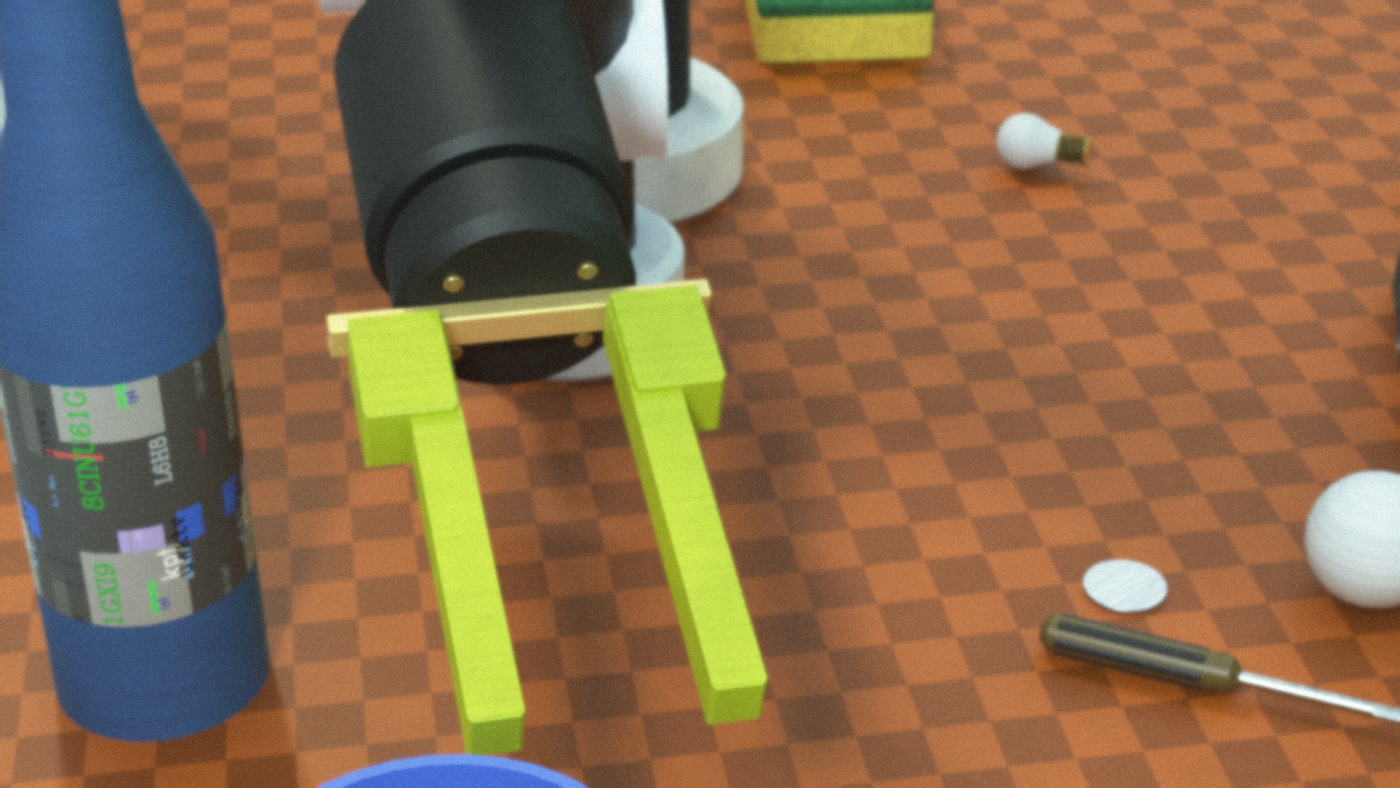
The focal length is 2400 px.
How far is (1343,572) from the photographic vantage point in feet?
2.256

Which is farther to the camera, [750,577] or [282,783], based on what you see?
[750,577]

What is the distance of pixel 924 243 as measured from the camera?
891 mm

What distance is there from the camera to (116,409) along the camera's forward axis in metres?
0.600

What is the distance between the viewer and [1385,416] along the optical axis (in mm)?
791

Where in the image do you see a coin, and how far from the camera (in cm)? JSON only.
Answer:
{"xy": [1124, 587], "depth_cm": 71.1}

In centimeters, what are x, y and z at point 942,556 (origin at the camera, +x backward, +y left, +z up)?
(-72.8, -7.3, -4.9)

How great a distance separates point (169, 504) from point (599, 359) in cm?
21.4

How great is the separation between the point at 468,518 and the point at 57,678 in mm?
172

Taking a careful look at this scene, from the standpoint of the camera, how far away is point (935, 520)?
2.439 ft

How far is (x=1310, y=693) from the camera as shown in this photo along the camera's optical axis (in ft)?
2.170

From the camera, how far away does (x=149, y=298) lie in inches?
23.19

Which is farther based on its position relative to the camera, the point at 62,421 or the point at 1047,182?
the point at 1047,182

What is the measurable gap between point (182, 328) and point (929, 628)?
235 mm

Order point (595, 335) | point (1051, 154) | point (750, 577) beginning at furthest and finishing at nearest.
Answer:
point (1051, 154), point (750, 577), point (595, 335)

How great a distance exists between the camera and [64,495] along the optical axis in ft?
2.019

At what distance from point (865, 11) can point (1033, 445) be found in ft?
0.969

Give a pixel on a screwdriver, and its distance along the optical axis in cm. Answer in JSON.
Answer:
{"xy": [1180, 663], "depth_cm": 67.0}

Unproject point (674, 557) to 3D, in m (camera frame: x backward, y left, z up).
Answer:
(-0.553, 0.006, -0.038)
